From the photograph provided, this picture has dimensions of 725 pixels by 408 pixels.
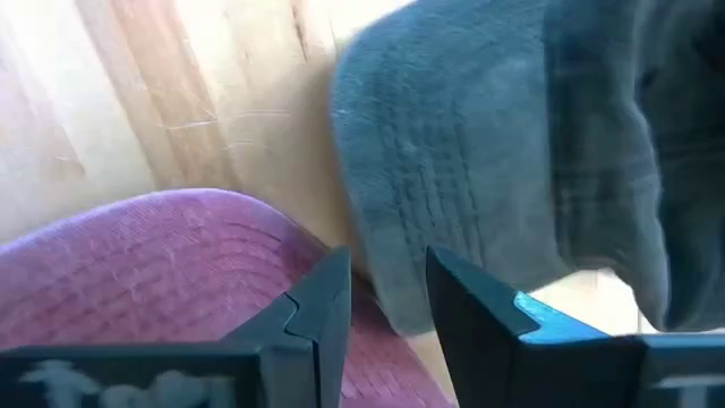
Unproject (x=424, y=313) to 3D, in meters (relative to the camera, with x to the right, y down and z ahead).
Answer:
(0.023, 0.040, 0.136)

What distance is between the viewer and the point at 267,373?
0.035 m

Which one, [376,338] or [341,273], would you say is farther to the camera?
[376,338]

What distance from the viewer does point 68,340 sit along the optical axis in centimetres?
8.9

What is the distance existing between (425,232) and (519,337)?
68 mm

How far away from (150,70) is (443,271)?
10.8cm

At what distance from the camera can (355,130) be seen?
0.119 metres

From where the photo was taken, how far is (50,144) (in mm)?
111

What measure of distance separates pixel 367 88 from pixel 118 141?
0.267ft

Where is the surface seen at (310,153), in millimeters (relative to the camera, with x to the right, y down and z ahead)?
(-19, -19, 141)

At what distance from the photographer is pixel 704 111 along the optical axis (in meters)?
0.139

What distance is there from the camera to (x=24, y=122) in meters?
0.108

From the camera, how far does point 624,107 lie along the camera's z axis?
0.403 ft

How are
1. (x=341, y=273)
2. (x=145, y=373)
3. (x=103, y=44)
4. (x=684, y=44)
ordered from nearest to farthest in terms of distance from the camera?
(x=145, y=373), (x=341, y=273), (x=103, y=44), (x=684, y=44)

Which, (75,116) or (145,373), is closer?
(145,373)

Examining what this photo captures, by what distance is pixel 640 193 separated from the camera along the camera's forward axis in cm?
12.9
